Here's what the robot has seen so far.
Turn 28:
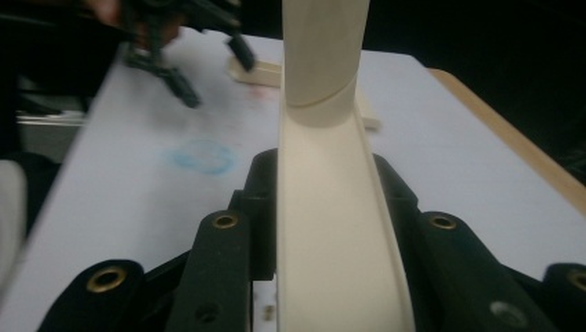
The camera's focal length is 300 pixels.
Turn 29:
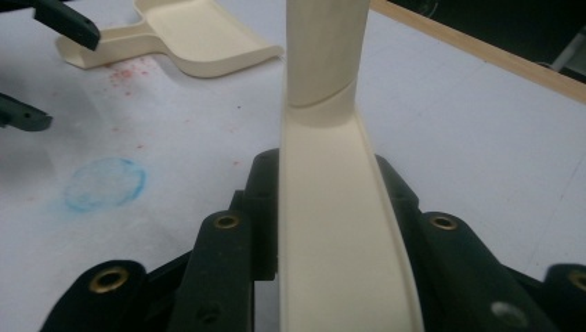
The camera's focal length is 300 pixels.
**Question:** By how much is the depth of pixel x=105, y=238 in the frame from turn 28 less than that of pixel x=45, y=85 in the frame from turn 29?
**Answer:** 0.061 metres.

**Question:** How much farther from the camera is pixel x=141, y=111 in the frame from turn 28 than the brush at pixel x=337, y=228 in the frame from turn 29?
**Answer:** 0.225 metres.

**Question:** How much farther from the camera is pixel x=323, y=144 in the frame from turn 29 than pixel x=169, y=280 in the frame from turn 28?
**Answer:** 0.025 metres.

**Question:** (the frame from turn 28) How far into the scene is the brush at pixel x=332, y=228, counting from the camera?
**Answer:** 0.075 metres.

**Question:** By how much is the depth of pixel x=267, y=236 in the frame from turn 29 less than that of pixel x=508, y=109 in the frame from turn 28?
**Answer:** 1.215 metres.

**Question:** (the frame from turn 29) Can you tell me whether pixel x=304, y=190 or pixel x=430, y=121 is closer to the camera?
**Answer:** Pixel x=304, y=190.

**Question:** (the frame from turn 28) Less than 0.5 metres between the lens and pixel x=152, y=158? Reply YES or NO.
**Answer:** YES.

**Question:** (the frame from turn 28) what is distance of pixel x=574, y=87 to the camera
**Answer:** 1.170 metres.

